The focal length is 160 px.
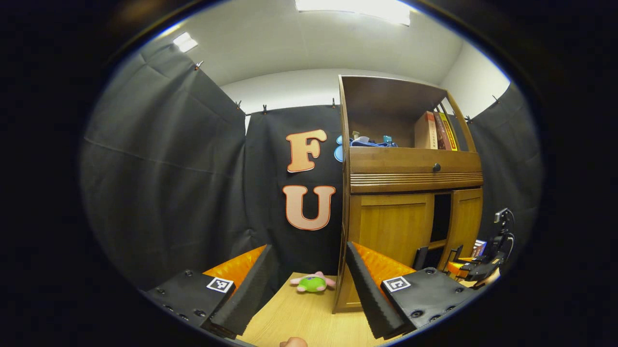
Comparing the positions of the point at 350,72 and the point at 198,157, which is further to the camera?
the point at 350,72

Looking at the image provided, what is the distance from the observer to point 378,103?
0.727 meters

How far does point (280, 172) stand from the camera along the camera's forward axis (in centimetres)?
100.3

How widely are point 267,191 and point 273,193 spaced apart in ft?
0.159

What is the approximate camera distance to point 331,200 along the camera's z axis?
885 mm

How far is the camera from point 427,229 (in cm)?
34.9

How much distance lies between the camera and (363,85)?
0.604 meters

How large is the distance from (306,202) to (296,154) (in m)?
0.354

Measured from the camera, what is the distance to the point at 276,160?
3.362 ft

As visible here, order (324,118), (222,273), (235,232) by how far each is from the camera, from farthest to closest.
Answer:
(324,118) > (235,232) > (222,273)

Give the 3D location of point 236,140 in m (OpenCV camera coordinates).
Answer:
(-0.502, -0.282, 0.977)

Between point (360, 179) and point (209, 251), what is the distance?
0.787m

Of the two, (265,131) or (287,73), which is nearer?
(265,131)

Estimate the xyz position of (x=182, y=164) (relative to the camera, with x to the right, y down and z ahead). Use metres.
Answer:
(-0.554, -0.058, 0.511)

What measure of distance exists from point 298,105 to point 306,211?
3.113 ft

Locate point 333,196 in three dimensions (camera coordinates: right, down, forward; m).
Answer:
(0.150, 0.138, 0.886)

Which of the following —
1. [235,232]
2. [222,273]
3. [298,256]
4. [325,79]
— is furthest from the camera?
[325,79]

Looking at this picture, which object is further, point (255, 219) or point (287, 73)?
point (287, 73)

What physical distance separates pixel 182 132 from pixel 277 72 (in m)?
2.331

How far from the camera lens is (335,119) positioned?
3.384ft

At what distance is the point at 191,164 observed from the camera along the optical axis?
57.3 cm

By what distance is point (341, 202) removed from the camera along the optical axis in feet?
2.840

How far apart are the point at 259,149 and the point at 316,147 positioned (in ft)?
1.341
